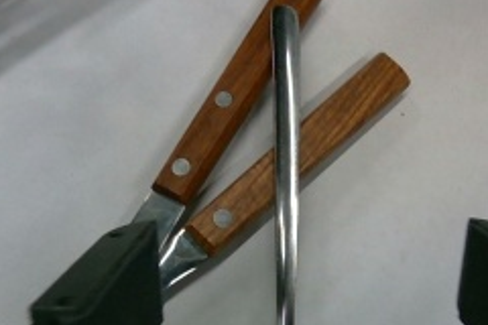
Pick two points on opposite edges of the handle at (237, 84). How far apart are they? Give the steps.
Real size ≈ 1.3 cm
Endpoints: (223, 75), (257, 97)
Size in the image = √((257 − 223)² + (97 − 75)²) = 40 px
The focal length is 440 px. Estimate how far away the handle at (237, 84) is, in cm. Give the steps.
Distance = focal length × real size ÷ size in the image = 440 × 1.3 ÷ 40 = 14.3 cm
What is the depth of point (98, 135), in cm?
14.9
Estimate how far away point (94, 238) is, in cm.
14.3
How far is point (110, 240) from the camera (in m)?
0.09
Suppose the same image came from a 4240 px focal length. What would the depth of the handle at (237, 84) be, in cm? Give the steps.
Distance = focal length × real size ÷ size in the image = 4240 × 1.3 ÷ 40 = 137.8 cm
